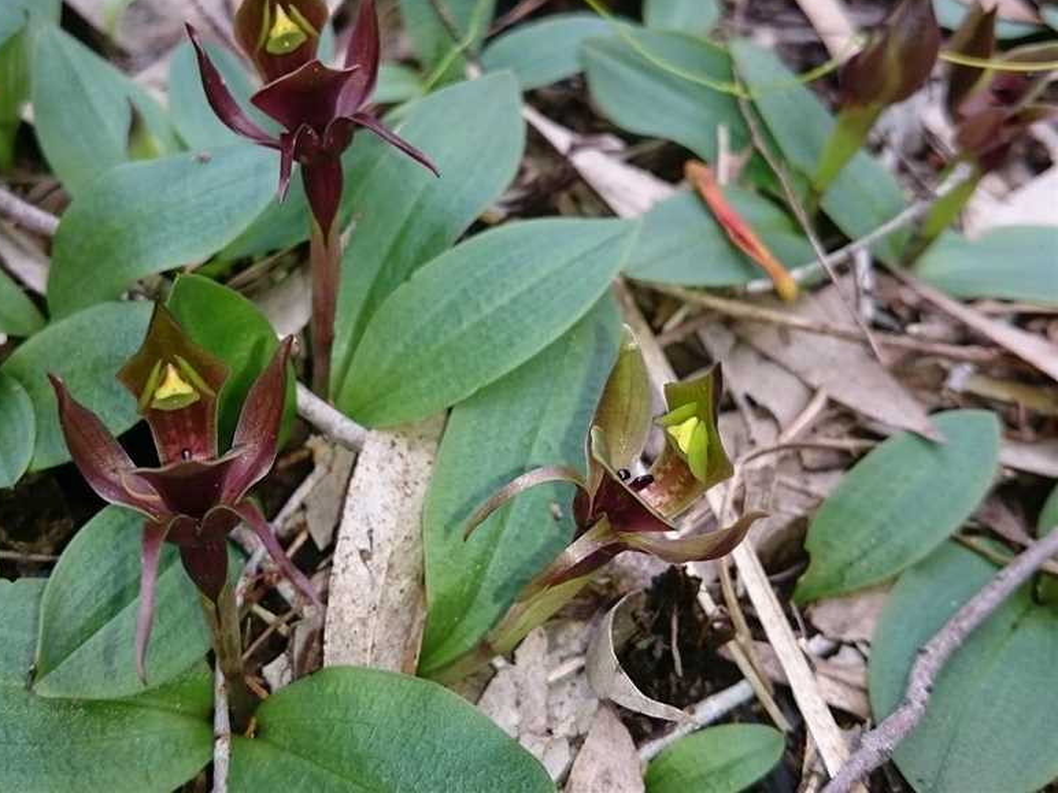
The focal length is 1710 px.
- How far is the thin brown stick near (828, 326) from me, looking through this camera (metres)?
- 0.237m
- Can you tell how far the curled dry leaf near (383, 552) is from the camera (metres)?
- 0.202m
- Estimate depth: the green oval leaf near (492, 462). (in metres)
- 0.202m
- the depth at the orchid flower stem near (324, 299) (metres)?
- 0.210m
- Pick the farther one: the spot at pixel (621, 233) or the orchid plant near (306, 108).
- the spot at pixel (621, 233)
